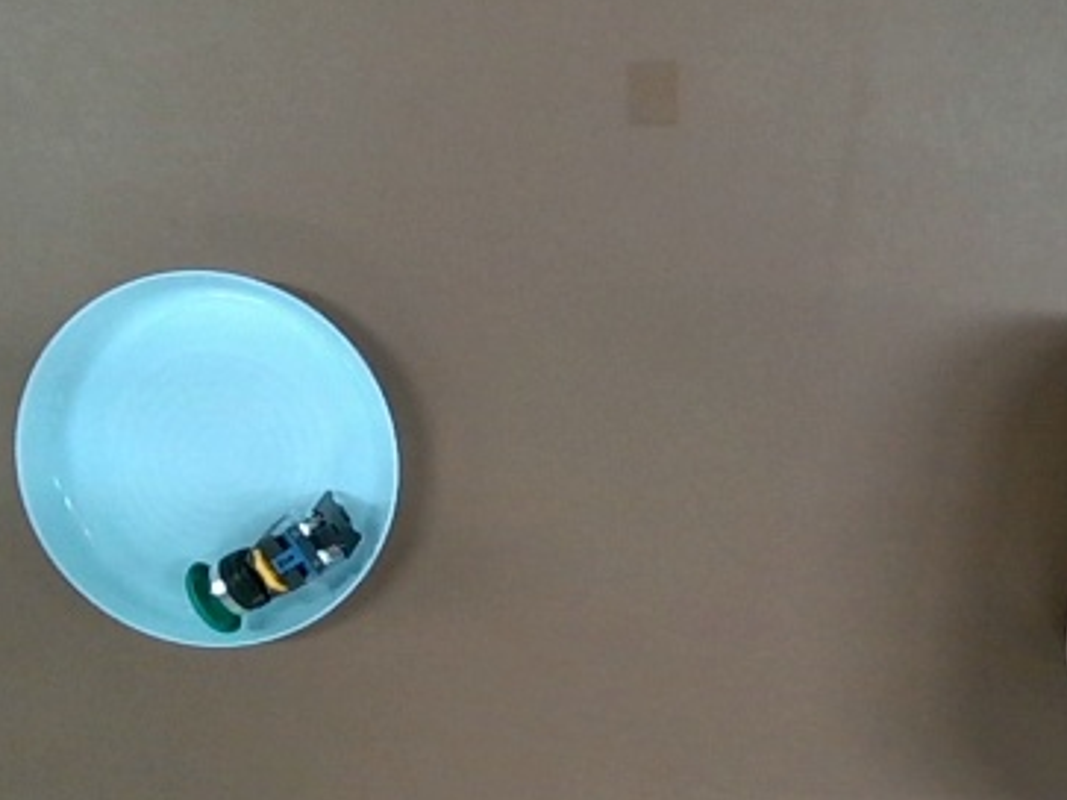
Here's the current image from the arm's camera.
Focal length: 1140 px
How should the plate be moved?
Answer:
Keep it level so nothing slides out.
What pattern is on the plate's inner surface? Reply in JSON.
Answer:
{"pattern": "faint concentric rings"}
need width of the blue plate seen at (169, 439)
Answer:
The span of the blue plate seen at (169, 439) from edge to edge is 18.4cm.
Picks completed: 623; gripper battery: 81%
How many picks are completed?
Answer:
623 picks have been completed.
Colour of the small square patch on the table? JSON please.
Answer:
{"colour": "brown"}
